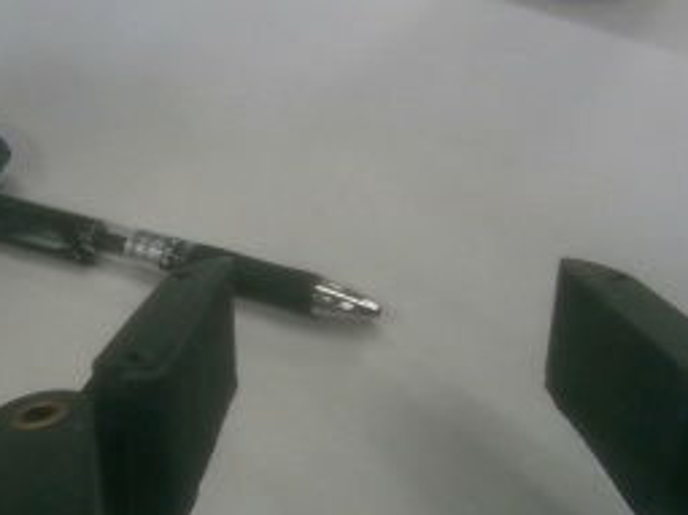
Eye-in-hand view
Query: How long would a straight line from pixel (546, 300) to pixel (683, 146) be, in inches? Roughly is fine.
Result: 3 in
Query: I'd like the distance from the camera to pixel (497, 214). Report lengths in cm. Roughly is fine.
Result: 17 cm
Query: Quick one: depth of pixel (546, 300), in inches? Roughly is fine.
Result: 6 in
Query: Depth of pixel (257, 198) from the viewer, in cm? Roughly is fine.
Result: 18 cm
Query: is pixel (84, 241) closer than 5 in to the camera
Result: no
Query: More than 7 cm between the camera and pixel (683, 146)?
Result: yes
